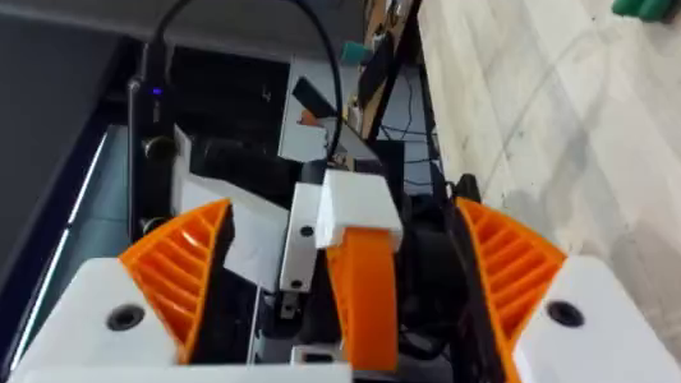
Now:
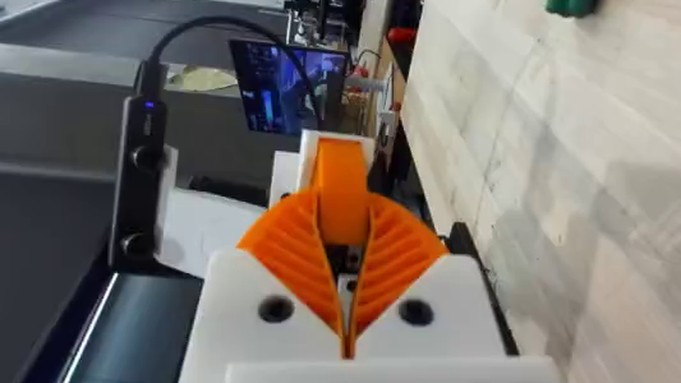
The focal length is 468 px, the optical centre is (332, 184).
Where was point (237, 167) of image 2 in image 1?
[232, 20]
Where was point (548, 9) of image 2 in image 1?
[615, 13]
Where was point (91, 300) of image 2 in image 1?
[91, 152]
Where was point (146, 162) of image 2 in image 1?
[158, 155]
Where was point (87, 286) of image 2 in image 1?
[86, 139]
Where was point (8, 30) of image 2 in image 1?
out of view
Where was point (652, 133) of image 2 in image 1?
out of view
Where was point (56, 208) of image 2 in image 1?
[43, 56]
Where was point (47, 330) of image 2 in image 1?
[53, 180]
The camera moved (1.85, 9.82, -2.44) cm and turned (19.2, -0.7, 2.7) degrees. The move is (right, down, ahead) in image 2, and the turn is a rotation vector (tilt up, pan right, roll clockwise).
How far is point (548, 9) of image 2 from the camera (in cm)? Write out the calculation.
In image 1: (615, 13)
Lens distortion: small
With the camera's turn undone = (615, 13) rotated by (-19.2, 0.7, -2.7) degrees = (600, 164)
Parallax in y = 164 - 9 = 155 px
Pixels from centre = 164 - 184 = -20 px
Depth = (focal length * move down - pixels from centre * move ahead) / parallax = (468 * 9.82 - (-20) * (-2.44)) / 155 = (4595.76 - 48.8) / 155 = 4546.96 / 155 = 29.3 cm
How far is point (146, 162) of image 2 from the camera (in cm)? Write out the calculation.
In image 1: (158, 155)
Lens distortion: small
With the camera's turn undone = (158, 155) rotated by (-19.2, 0.7, -2.7) degrees = (160, 323)
Parallax in y = 323 - 162 = 161 px
Pixels from centre = 323 - 184 = 139 px
Depth = (focal length * move down - pixels from centre * move ahead) / parallax = (468 * 9.82 - 139 * (-2.44)) / 161 = (4595.76 - (-339.16)) / 161 = 4934.92 / 161 = 30.7 cm
